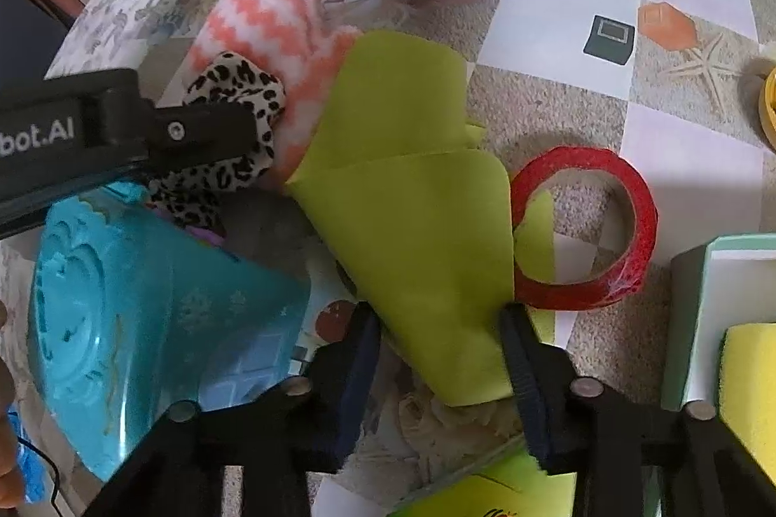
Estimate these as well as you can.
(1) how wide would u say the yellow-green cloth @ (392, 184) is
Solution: 5.5 centimetres
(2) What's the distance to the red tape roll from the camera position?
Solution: 10.9 centimetres
